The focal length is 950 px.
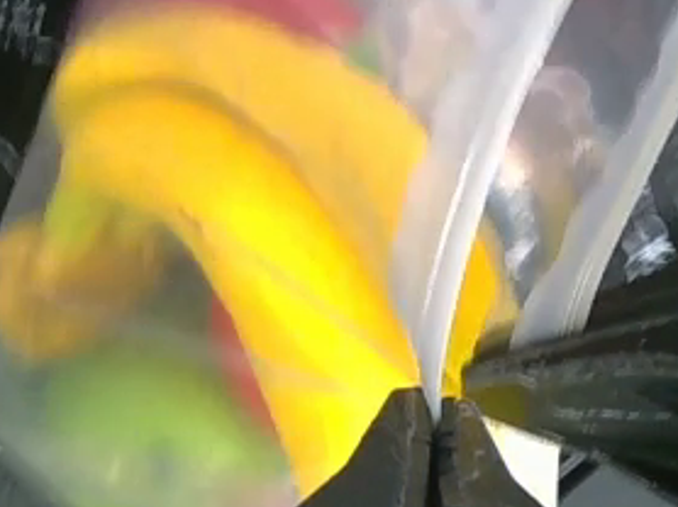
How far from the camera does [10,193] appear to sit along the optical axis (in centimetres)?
36.6

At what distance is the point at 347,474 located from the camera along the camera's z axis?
10.7 centimetres

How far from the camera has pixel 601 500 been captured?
1.554 ft

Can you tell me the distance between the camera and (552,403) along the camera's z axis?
0.159m

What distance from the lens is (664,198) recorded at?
1.554 feet
